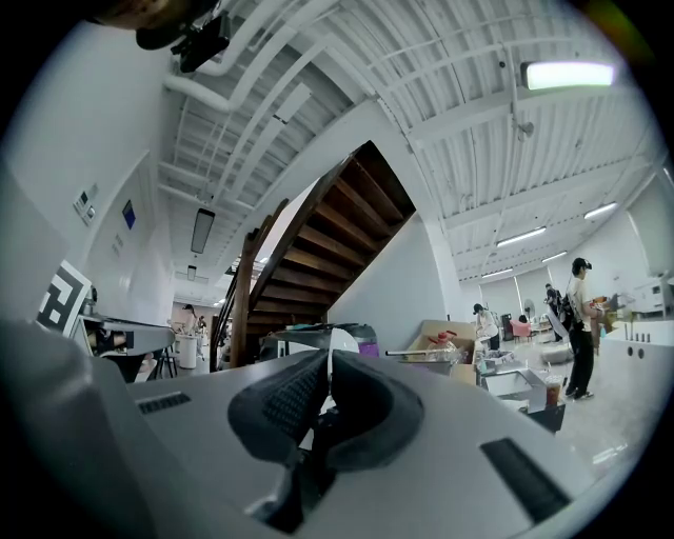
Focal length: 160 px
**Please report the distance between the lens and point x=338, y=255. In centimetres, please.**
approximately 185.1 centimetres

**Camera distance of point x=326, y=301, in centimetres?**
approximately 242.3 centimetres

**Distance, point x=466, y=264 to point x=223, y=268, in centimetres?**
approximately 643.9 centimetres

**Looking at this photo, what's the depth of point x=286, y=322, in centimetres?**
approximately 230.8 centimetres

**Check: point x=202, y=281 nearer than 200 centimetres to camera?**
no

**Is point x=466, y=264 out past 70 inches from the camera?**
yes

